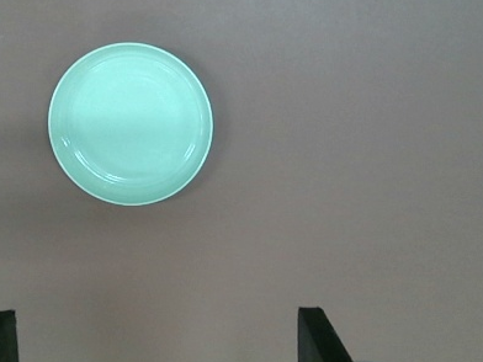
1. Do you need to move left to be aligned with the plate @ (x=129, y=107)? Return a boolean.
True
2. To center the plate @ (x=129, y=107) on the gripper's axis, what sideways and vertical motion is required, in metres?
Move the gripper 0.058 m to the left and 0.054 m up.
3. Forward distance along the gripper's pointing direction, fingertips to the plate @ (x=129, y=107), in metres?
About 0.438 m along the axis.
